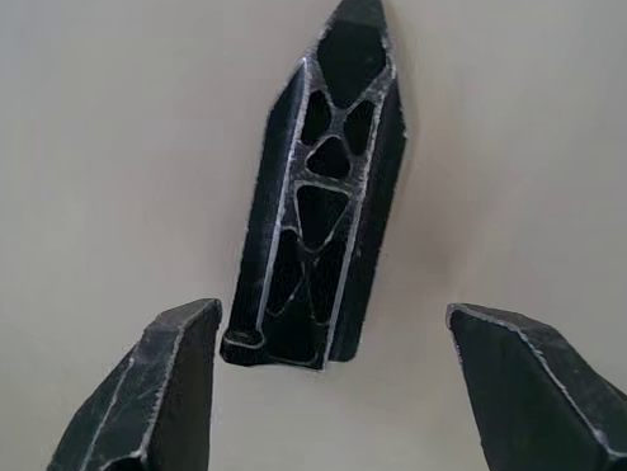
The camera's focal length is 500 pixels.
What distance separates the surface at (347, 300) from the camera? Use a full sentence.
The camera sees the surface at (347, 300) at a depth of 3.7 inches.
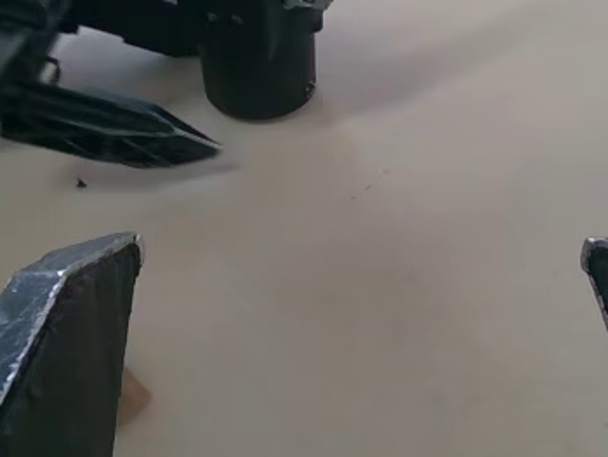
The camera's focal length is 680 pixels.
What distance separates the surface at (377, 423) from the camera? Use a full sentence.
The camera sees the surface at (377, 423) at a depth of 7.4 inches.
